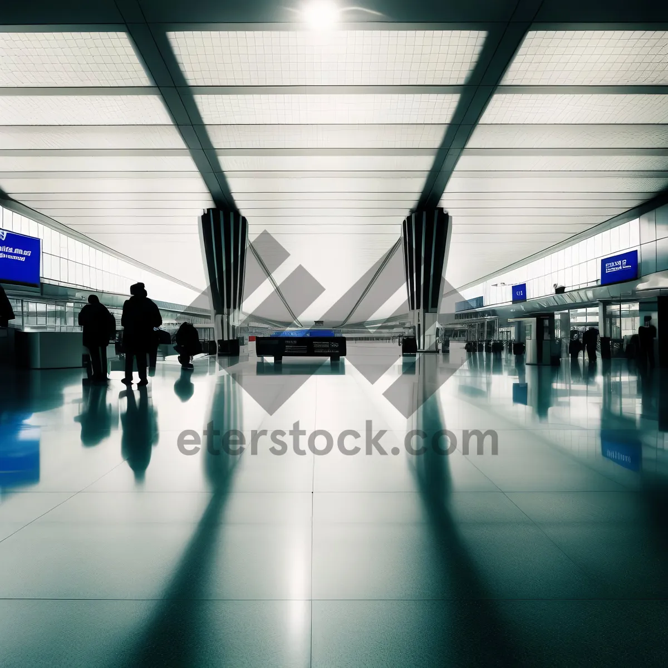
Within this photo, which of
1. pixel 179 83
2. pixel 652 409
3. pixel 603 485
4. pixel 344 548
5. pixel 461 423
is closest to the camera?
pixel 344 548

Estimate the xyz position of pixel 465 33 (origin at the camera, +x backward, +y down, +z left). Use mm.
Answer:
(-10141, -6331, -2758)

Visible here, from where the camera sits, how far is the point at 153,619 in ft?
5.02

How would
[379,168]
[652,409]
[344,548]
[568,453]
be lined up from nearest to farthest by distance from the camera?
[344,548] < [568,453] < [652,409] < [379,168]

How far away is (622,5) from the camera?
920cm

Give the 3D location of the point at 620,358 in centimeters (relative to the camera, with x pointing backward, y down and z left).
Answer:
(-2469, 127, -1467)

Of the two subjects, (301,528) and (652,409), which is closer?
(301,528)

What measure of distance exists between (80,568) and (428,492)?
1.75 m

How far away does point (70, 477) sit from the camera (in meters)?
3.03

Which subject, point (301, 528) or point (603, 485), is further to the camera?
point (603, 485)

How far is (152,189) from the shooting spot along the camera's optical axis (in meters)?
21.5

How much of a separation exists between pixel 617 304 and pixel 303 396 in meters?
24.5

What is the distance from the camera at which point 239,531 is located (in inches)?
86.1

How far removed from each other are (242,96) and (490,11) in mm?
6408

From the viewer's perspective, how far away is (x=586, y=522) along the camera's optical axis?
2.32 metres

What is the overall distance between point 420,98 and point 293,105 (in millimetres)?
3478

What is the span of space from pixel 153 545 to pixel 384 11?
10495 millimetres

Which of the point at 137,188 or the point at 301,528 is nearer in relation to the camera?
the point at 301,528

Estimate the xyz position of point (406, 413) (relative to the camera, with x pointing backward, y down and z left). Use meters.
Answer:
(-5.55, 0.92, -0.84)

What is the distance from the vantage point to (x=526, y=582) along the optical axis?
69.3 inches

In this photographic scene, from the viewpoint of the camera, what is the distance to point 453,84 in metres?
12.1

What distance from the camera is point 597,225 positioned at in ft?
91.9

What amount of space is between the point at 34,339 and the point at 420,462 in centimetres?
1236
